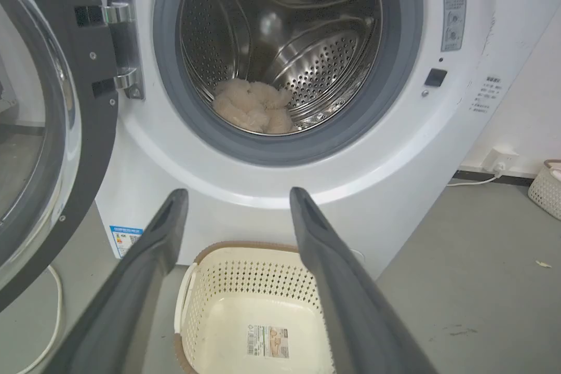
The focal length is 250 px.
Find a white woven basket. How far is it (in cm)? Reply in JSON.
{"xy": [248, 320], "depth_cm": 52.3}
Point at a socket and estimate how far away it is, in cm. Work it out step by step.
Location: (502, 155)
Edge pixels: (490, 172), (510, 147)
Size in pixels = √((510 - 490)² + (172 - 147)²) = 32 px
True size ≈ 12.5 cm
Depth = focal length × true size / size in pixels = 250 × 12.5 / 32 = 97.7 cm
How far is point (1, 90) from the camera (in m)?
0.21
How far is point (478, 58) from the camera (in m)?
0.30
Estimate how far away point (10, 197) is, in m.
0.25
